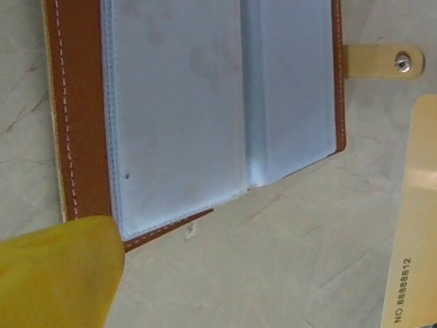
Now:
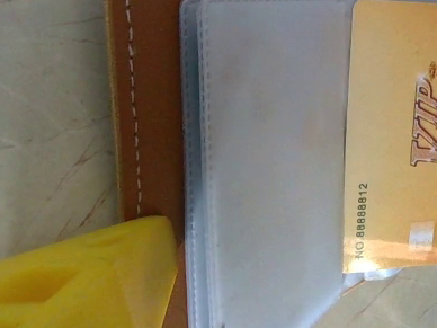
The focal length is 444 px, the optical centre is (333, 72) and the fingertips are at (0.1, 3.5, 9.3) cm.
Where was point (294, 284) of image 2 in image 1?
[188, 169]
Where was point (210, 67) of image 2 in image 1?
[116, 4]
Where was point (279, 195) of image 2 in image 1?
[173, 101]
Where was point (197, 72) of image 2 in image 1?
[108, 8]
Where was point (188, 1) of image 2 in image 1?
out of view
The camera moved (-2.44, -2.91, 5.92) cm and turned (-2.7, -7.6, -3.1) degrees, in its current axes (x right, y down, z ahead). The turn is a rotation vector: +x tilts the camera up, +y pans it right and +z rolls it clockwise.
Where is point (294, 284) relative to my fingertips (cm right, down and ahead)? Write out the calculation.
Same point in image 1: (188, 169)
Lens distortion: small
With the camera's turn undone = (188, 169) rotated by (2.7, 7.6, 3.1) degrees = (248, 138)
Shift in y = 138 - 284 = -146 px
Pixels from centre = 138 - 72 = 66 px
Depth = (focal length · move down - pixels from centre · move ahead) / shift = (444 · (-2.91) - 66 · 5.92) / (-146) = (-1292.04 - 390.72) / (-146) = -1682.76 / (-146) = 11.5 cm
Right of the camera = (x - centre x) · depth / focal length = (294 - 333) · 11.5 / 444 = -1.0 cm
Down from the camera = (y - centre y) · depth / focal length = (284 - 72) · 11.5 / 444 = 5.5 cm
Offset = (right, down, depth) - fingertips = (-1.0, 5.5, 11.5) - (0.1, 3.5, 9.3) = (-1.1, 2.0, 2.2) cm
Between the fingers? no
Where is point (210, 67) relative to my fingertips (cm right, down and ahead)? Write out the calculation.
Same point in image 1: (116, 4)
Lens distortion: small
With the camera's turn undone = (116, 4) rotated by (2.7, 7.6, 3.1) degrees = (188, -23)
Shift in y = -23 - 67 = -90 px
Pixels from centre = -23 - 72 = -95 px
Depth = (focal length · move down - pixels from centre · move ahead) / shift = (444 · (-2.91) - (-95) · 5.92) / (-90) = (-1292.04 - (-562.4)) / (-90) = -729.64 / (-90) = 8.1 cm
Right of the camera = (x - centre x) · depth / focal length = (210 - 333) · 8.1 / 444 = -2.2 cm
Down from the camera = (y - centre y) · depth / focal length = (67 - 72) · 8.1 / 444 = -0.1 cm
Offset = (right, down, depth) - fingertips = (-2.2, -0.1, 8.1) - (0.1, 3.5, 9.3) = (-2.3, -3.6, -1.2) cm
Between the fingers? no
